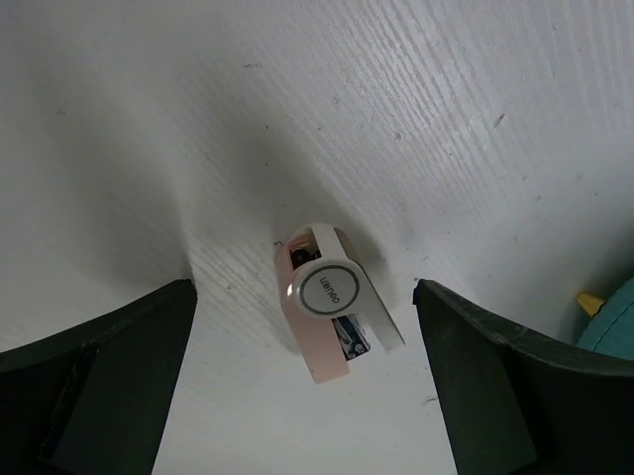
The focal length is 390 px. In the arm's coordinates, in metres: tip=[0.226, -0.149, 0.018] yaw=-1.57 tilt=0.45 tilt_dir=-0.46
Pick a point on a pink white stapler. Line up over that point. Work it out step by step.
Pink white stapler: at (327, 291)
Where the gripper would land: (304, 285)
Gap right in the image ≈ 0.005 m
Gap up in the image ≈ 0.007 m
Image right, in the arm's axes = (cos(yaw), sin(yaw)) = (cos(-1.57), sin(-1.57)) = (0.001, -1.000)
Image up, in the arm's axes = (-sin(yaw), cos(yaw)) = (1.000, 0.001)
Move = gap right * image right + gap up * image up = 0.005 * (0.001, -1.000) + 0.007 * (1.000, 0.001) = (0.007, -0.005) m
Goal = tip + move = (0.226, -0.149) + (0.007, -0.005) = (0.233, -0.154) m
Distance to move = sqrt(0.007^2 + (-0.005)^2) = 0.009 m
Already lined up (within 0.02 m)? 0.009 < 0.02, so yes
